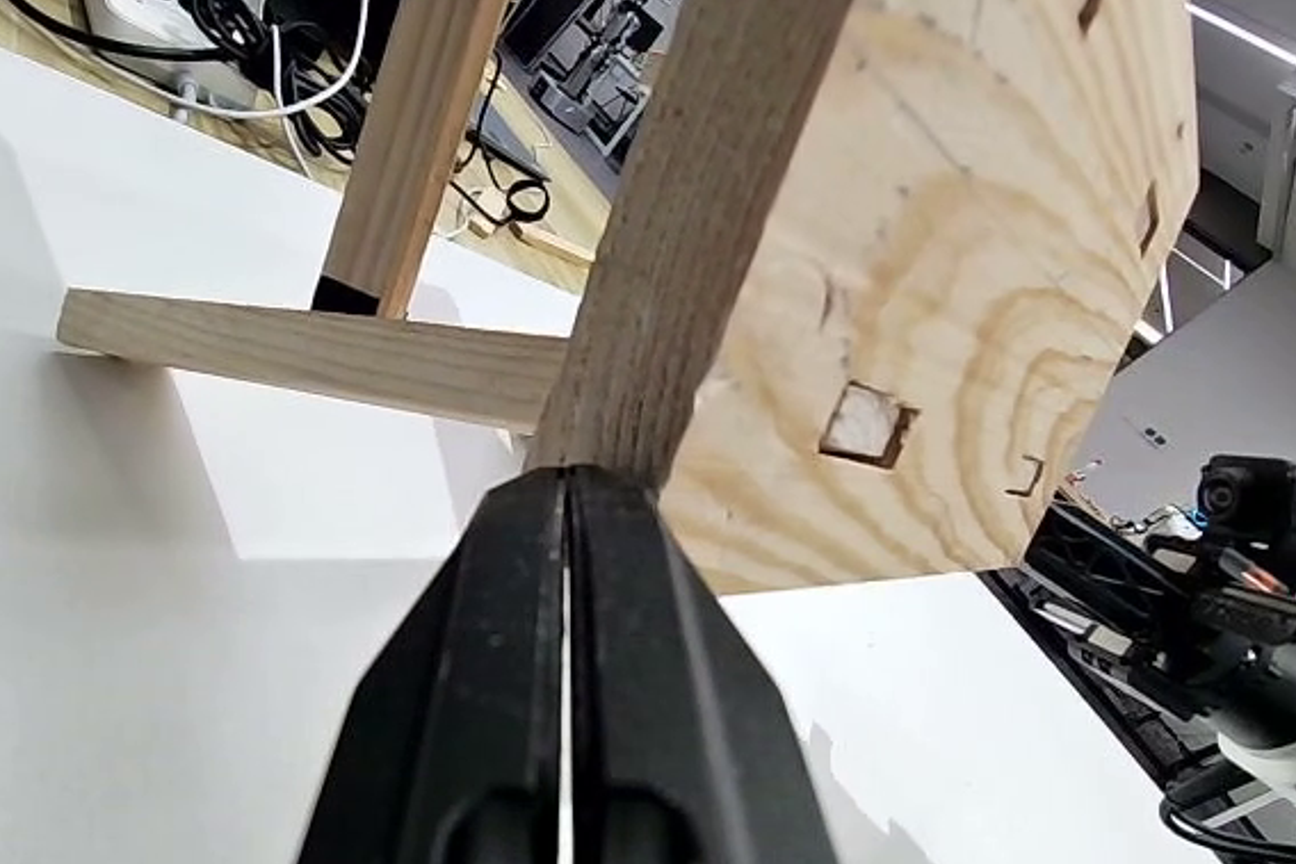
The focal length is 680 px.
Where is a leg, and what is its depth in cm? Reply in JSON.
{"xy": [726, 178], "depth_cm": 9.0}
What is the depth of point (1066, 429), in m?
0.206
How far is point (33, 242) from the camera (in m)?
0.243
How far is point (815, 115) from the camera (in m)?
0.085
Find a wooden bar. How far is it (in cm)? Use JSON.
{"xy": [302, 354], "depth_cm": 15.3}
